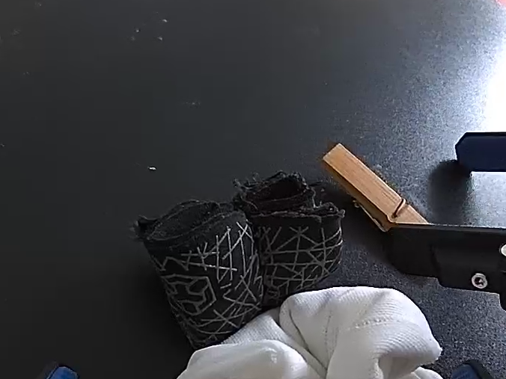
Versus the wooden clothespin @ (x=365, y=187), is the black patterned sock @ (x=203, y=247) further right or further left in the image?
left
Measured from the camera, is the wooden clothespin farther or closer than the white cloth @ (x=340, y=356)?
farther
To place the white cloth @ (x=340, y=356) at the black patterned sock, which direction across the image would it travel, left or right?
left
